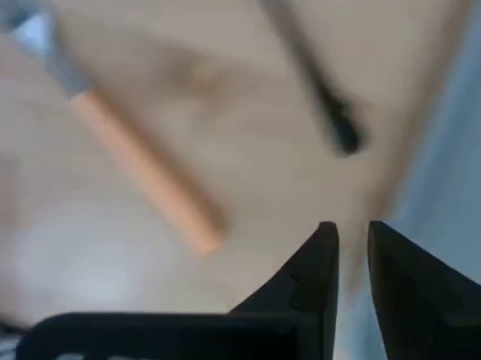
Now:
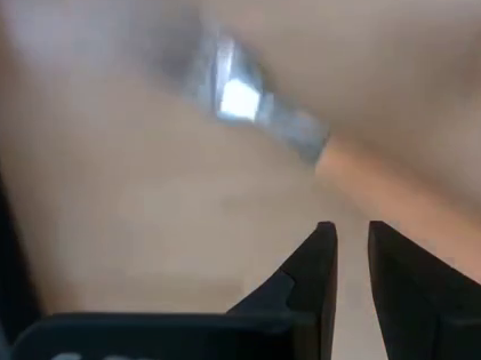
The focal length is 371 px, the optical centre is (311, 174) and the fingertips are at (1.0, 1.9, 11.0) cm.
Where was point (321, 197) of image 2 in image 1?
[73, 121]
